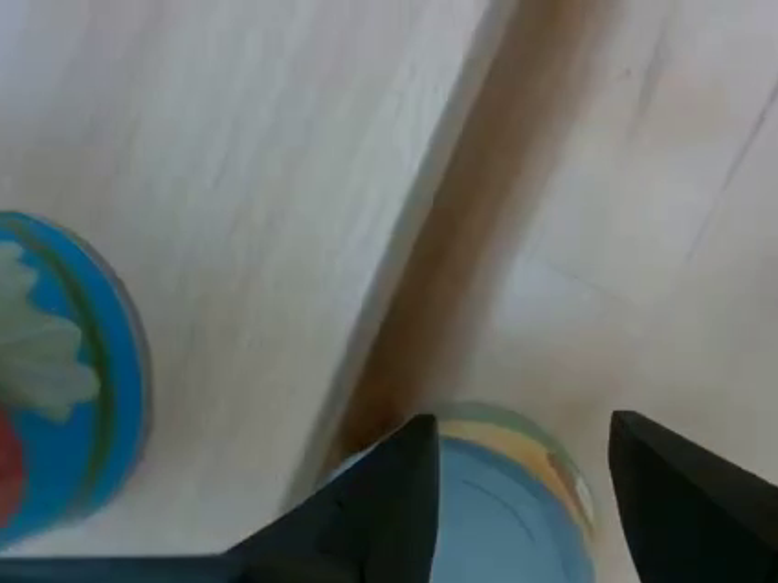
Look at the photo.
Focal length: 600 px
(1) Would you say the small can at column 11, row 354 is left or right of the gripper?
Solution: Left.
